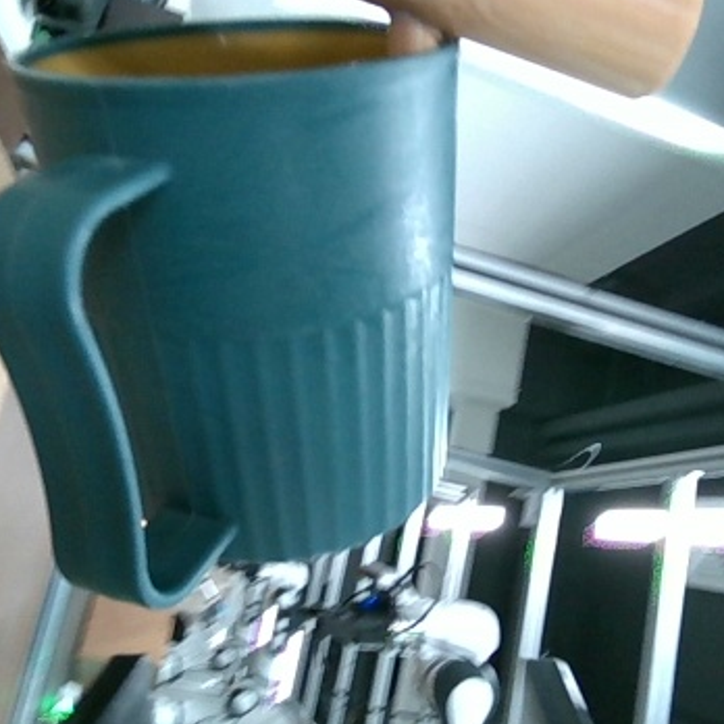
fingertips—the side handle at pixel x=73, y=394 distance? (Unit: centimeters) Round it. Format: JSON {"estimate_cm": 8}
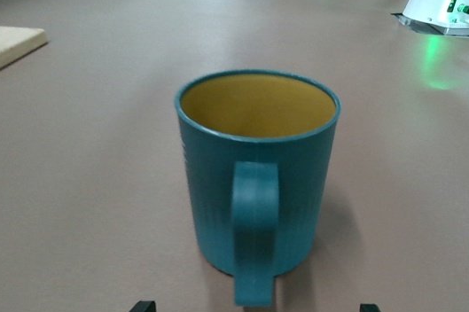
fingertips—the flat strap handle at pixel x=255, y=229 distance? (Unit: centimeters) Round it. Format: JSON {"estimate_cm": 5}
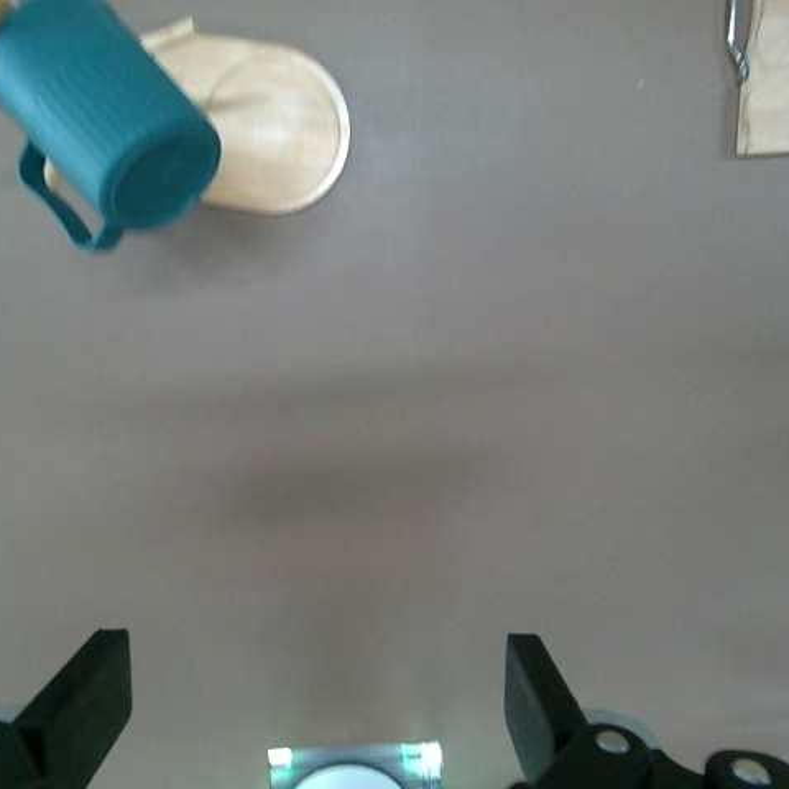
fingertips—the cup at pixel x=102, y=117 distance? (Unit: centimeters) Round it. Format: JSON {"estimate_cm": 28}
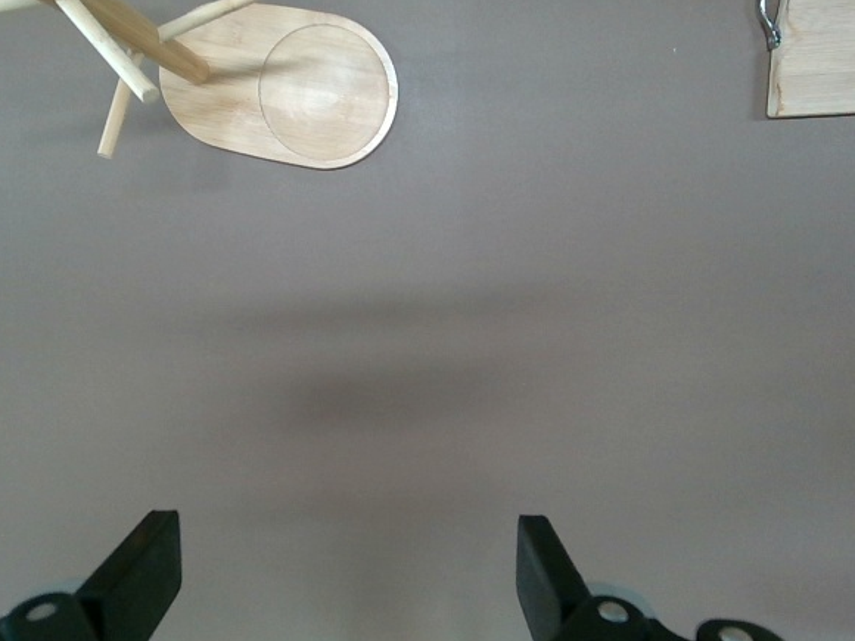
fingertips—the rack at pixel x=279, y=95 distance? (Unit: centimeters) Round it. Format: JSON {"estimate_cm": 45}
